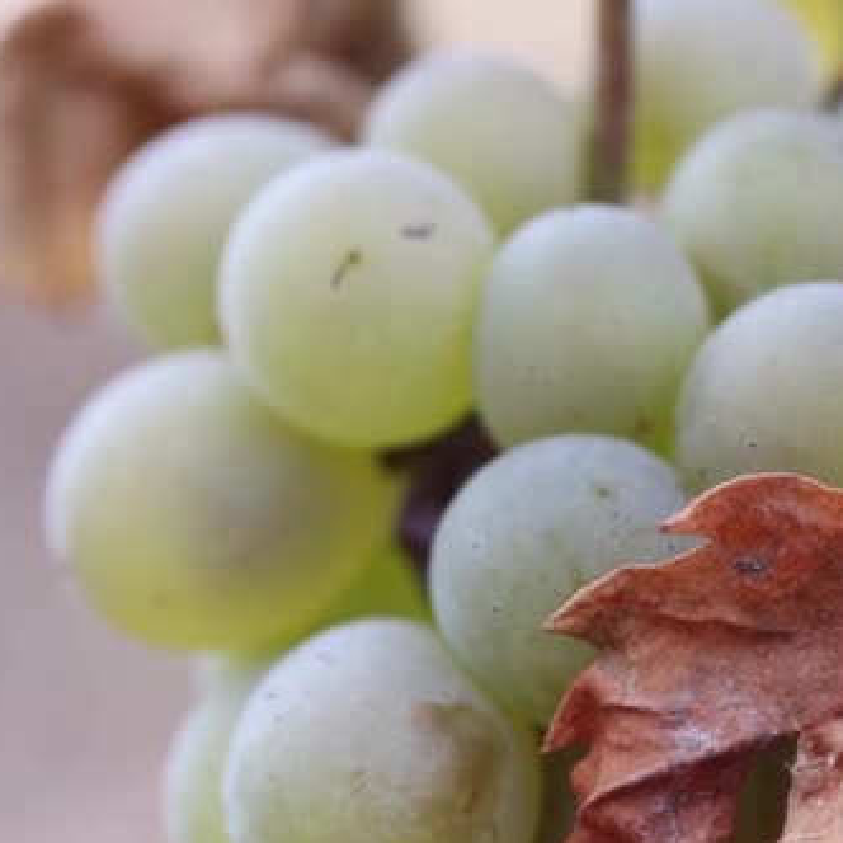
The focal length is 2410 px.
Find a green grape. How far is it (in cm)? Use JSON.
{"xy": [206, 509], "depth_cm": 11.8}
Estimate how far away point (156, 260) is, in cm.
12.5
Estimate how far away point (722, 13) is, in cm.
13.0
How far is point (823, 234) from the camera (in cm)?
11.2
